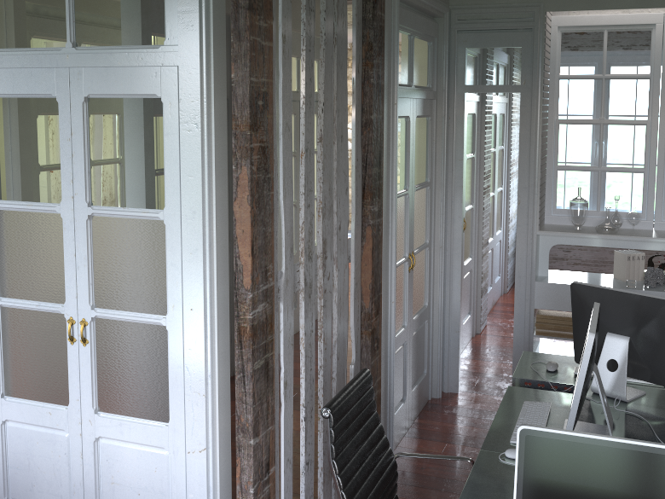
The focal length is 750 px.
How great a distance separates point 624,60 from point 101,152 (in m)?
3.60

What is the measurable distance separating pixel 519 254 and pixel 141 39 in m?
3.10

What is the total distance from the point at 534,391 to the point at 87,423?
6.51ft

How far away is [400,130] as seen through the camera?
14.2 ft

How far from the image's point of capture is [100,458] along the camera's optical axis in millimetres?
3361

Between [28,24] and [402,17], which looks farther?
[402,17]

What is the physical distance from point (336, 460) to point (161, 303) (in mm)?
993

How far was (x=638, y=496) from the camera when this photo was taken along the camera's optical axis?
1.87 m

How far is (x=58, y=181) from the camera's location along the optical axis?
3.20 meters

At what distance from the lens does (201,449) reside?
3.12m

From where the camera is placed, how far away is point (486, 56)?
16.4 ft

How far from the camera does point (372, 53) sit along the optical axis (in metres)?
3.61

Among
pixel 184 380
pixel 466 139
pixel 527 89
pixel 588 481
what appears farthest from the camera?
pixel 466 139

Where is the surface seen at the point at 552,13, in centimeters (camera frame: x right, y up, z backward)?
(154, 165, -510)

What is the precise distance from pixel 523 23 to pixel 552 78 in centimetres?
52

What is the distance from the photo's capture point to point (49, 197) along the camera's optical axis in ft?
10.6

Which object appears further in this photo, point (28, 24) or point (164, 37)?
point (28, 24)

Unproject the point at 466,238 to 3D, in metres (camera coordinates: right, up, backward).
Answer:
(1.13, 0.09, -6.34)

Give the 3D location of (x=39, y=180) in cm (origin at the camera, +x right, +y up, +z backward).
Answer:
(-124, 29, -323)

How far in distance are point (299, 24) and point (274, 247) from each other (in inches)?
153

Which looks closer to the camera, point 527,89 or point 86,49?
point 86,49

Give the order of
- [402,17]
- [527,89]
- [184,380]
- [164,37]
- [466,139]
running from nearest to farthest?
1. [164,37]
2. [184,380]
3. [402,17]
4. [527,89]
5. [466,139]

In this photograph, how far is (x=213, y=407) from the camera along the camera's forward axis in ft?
10.2
